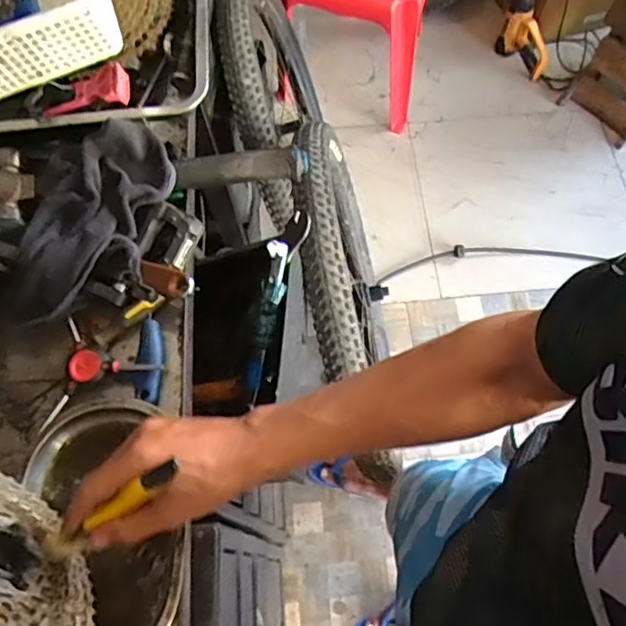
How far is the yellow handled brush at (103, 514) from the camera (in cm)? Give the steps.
Edge pixels: (49, 554), (177, 466)
Real size across the line of sight ≈ 11.6 cm
Size in the image = √((177 - 49)² + (554 - 466)²) = 155 px
Focal length ≈ 590 px
Distance = focal length × real size / size in the image = 590 × 11.6 / 155 = 44.2 cm
